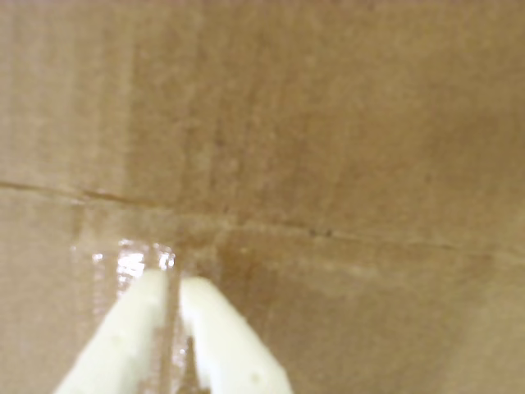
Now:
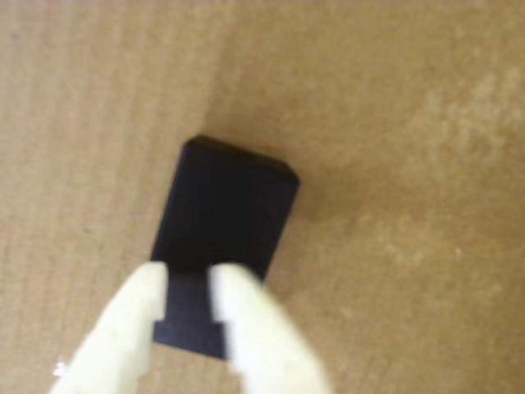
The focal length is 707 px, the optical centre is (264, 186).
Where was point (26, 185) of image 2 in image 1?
out of view
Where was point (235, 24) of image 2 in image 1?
out of view
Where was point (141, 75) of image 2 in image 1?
out of view
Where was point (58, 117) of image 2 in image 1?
out of view
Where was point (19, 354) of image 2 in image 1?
out of view
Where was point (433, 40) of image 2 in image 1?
out of view
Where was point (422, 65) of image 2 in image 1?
out of view
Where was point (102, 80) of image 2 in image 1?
out of view
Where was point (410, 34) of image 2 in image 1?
out of view
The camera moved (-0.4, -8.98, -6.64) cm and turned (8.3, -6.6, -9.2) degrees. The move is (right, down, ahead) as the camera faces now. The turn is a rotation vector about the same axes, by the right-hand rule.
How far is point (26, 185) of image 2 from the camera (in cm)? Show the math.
In image 1: out of view, so can't triangulate
Depth by eye: about 15.7 cm
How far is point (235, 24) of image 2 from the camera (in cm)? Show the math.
In image 1: out of view, so can't triangulate
Depth by eye: about 15.9 cm
